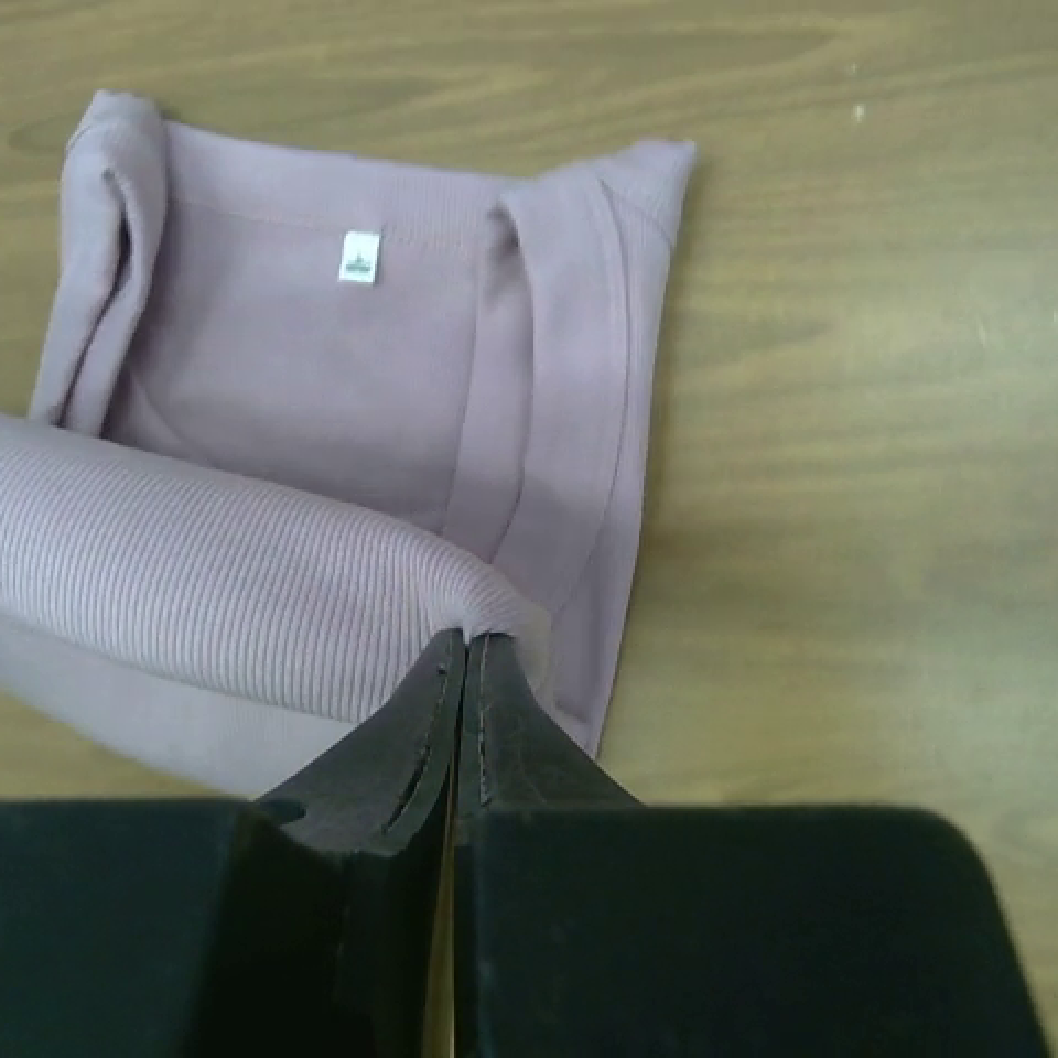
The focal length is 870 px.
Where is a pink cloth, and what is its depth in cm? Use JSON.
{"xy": [212, 616], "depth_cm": 16.2}
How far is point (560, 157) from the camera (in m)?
0.245
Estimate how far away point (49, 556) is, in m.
0.170
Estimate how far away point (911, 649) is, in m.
0.236
